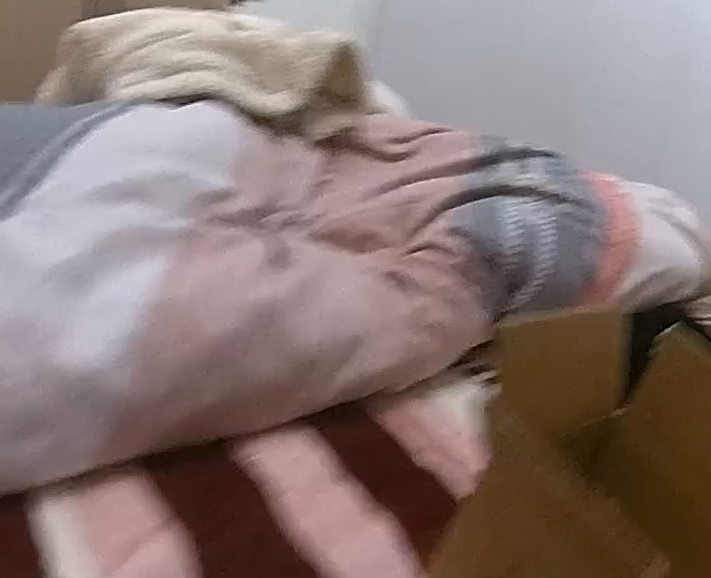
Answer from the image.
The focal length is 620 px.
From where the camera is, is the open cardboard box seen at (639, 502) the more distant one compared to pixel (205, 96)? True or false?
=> False.
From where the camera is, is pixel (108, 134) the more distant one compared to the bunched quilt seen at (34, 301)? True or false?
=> True.
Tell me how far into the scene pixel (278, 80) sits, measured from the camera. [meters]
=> Roughly 0.821 meters.
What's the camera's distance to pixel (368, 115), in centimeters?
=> Roughly 89.6 centimeters.
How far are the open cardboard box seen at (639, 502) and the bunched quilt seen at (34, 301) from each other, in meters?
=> Roughly 0.418 meters.
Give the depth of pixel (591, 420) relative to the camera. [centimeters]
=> Roughly 36.1 centimeters.
